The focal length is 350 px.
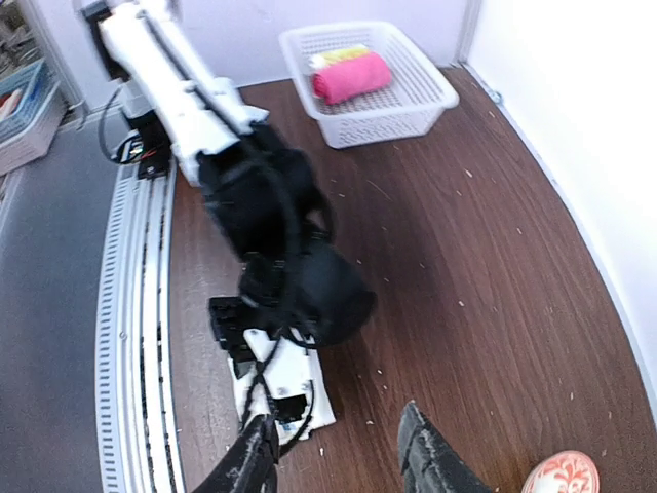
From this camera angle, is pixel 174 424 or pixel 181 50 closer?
pixel 181 50

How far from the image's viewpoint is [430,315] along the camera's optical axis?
45.8 cm

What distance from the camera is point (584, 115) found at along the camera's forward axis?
0.491 meters

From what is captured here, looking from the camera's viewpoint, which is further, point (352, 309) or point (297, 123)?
point (297, 123)

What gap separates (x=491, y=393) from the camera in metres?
0.400

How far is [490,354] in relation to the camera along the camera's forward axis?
42.8 cm

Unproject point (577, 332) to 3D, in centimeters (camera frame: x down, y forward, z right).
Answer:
(13.6, 43.6, 37.7)

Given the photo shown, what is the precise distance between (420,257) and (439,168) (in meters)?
0.189

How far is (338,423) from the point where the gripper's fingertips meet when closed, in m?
0.338

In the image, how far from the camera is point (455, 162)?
1.979 ft

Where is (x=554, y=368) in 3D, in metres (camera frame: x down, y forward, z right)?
(0.179, 0.411, 0.319)

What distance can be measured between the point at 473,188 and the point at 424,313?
0.836 feet

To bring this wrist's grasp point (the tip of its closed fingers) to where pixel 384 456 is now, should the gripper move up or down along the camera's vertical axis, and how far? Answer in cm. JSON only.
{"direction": "down", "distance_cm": 20.2}

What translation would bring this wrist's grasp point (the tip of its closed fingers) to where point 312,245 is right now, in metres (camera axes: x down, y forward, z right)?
(-0.053, 0.173, -0.018)

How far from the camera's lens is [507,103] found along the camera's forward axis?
2.340ft

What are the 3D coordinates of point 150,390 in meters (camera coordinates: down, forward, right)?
(0.198, 0.398, -0.248)

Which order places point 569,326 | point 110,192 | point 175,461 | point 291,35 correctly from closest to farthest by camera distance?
point 175,461 < point 569,326 < point 110,192 < point 291,35

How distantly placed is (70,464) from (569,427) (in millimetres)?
710

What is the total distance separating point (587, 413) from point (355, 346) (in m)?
0.367

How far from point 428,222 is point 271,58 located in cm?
56.3

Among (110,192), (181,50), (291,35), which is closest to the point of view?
(181,50)

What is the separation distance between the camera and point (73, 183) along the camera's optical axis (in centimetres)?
58.4

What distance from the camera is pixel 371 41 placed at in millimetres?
726

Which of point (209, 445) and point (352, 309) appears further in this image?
point (209, 445)

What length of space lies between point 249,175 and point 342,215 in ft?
1.018

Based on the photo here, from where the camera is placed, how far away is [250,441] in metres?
0.075

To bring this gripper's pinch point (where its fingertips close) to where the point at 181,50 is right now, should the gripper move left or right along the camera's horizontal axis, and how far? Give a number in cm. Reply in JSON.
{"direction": "left", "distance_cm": 12.7}
